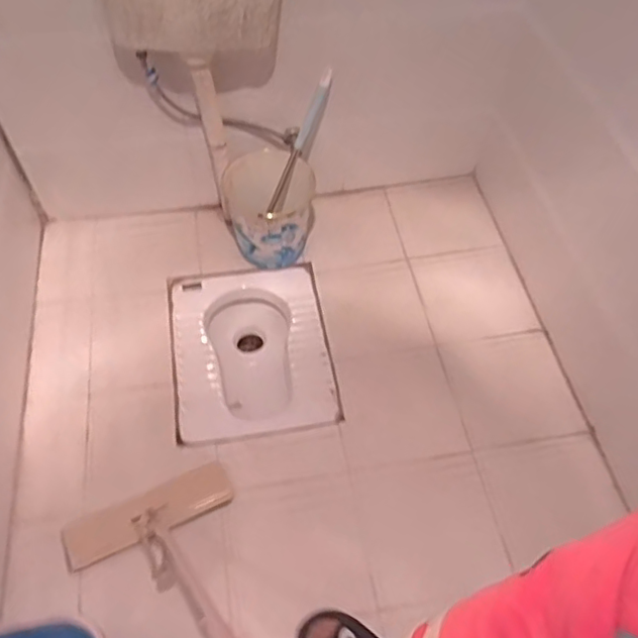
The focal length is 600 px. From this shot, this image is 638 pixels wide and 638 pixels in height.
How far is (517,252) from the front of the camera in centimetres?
192.9

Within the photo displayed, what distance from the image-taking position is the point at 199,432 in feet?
5.154

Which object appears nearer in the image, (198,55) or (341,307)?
(198,55)

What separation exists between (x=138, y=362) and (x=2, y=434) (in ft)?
1.345

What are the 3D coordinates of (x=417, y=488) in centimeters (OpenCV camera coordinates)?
(24.2, 41.5, 146.5)

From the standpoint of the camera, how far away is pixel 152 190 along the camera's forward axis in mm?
2050

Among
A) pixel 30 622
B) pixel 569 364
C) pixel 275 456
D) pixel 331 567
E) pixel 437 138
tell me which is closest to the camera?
pixel 30 622

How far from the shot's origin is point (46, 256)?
181.4 centimetres

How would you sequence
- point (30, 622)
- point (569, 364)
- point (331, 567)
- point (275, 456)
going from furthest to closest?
1. point (569, 364)
2. point (275, 456)
3. point (331, 567)
4. point (30, 622)

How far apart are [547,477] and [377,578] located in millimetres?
516

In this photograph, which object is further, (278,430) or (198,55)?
(278,430)

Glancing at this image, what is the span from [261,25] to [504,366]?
1.118 metres

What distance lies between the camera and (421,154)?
202.8cm

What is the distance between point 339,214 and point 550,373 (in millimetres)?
844

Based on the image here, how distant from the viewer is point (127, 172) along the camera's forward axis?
1.971 meters

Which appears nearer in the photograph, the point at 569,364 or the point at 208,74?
the point at 208,74

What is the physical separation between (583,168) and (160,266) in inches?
49.80

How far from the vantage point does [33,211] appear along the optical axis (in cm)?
179.4

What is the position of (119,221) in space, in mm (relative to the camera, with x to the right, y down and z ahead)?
(-659, -322, 1971)

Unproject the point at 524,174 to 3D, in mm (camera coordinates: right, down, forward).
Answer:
(634, -447, 1841)

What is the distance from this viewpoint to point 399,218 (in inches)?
79.67

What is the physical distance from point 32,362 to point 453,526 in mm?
1142

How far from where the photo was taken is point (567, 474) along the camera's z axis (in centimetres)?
151.5
